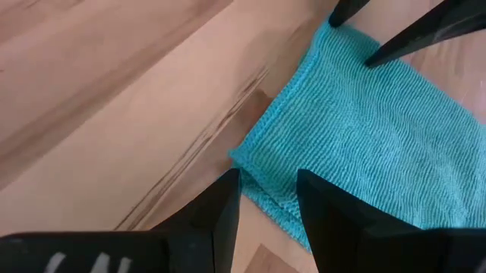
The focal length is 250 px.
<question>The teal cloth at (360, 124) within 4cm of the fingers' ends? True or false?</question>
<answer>false</answer>
